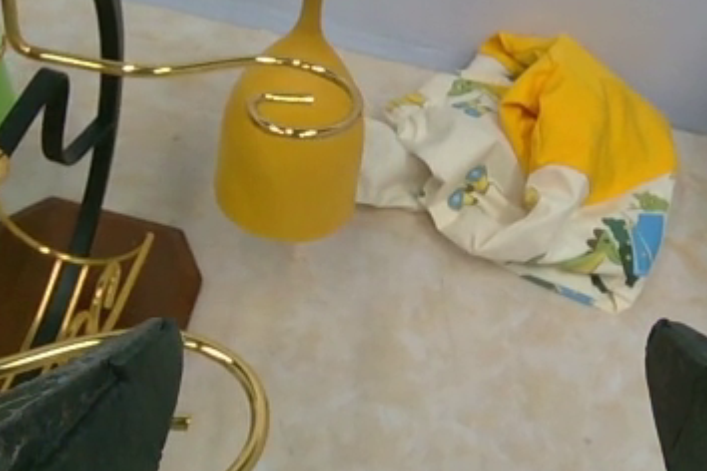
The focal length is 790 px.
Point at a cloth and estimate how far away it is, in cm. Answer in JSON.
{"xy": [534, 156], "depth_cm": 57.5}
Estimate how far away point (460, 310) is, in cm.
56.8
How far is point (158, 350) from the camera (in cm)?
13.7
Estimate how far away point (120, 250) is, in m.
0.504
